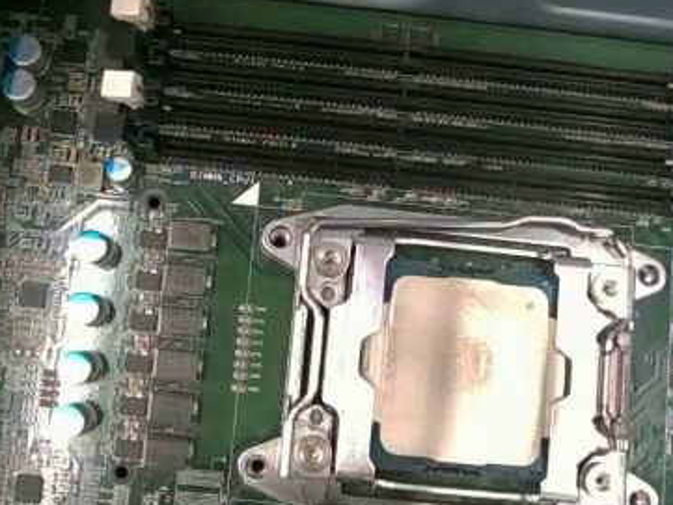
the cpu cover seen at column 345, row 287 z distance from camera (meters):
0.181
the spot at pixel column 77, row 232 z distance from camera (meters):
0.181
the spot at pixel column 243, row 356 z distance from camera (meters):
0.180
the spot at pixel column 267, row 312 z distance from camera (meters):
0.182
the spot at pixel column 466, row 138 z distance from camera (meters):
0.190
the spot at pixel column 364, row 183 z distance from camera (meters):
0.188
